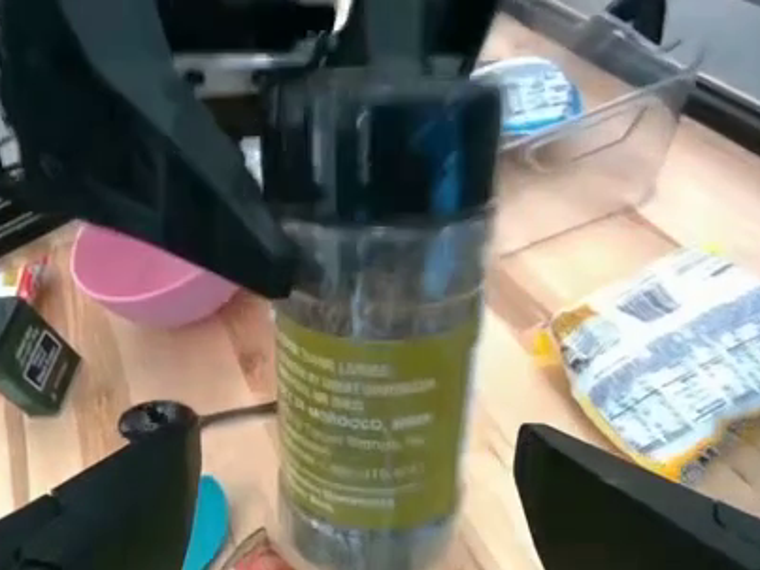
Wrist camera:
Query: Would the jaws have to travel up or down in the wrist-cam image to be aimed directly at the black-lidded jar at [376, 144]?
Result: Up.
